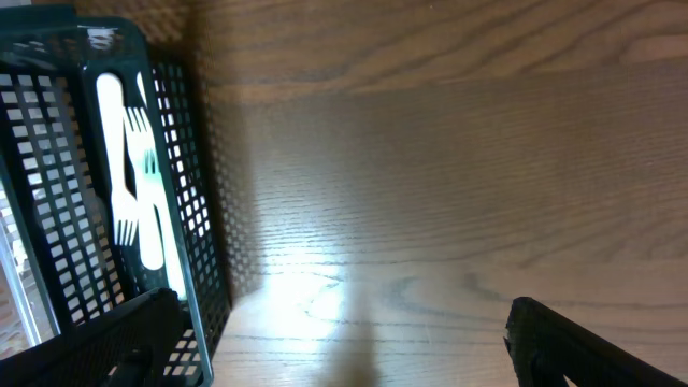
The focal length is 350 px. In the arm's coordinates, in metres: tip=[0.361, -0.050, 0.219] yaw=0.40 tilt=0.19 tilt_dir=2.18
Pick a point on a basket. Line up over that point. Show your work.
Basket: pixel (80, 274)
Where the gripper would land: (352, 170)
Offset right in the picture ≈ -0.239 m
Offset up in the picture ≈ -0.088 m
Picture right, in the arm's axes = (cos(yaw), sin(yaw)) = (cos(0.40), sin(0.40)) = (0.921, 0.389)
Picture up, in the arm's axes = (-sin(yaw), cos(yaw)) = (-0.389, 0.921)
Move = offset right · picture right + offset up · picture up = -0.239 · (0.921, 0.389) + (-0.088) · (-0.389, 0.921) = (-0.186, -0.174) m
Goal = tip + move = (0.361, -0.050) + (-0.186, -0.174) = (0.175, -0.224) m
Length of the move = √((-0.186)² + (-0.174)²) = 0.255 m
Lined up before moving (within 0.02 m)? 0.255 ≥ 0.02, so no
